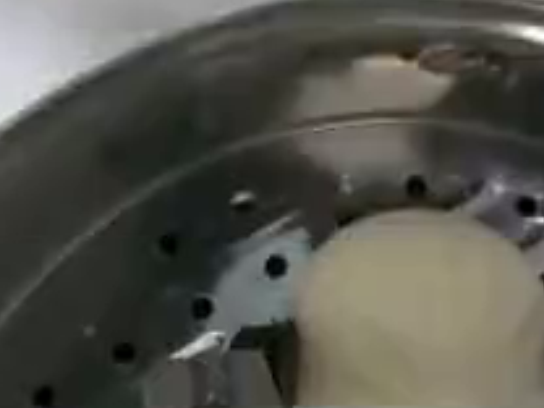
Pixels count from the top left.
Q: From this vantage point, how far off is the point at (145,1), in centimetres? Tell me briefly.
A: The depth of the point at (145,1) is 45.3 cm.
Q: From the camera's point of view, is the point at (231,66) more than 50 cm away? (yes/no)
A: No
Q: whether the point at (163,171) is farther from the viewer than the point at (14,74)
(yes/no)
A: No
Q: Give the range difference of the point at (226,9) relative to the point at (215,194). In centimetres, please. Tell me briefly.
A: Depth-wise, the point at (226,9) exceeds the point at (215,194) by 18.8 cm.
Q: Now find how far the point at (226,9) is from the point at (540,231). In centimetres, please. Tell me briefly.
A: The point at (226,9) lies at a distance from the point at (540,231) of about 24.4 cm.
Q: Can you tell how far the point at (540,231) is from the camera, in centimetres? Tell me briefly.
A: The range from the camera to the point at (540,231) is 26.0 cm.
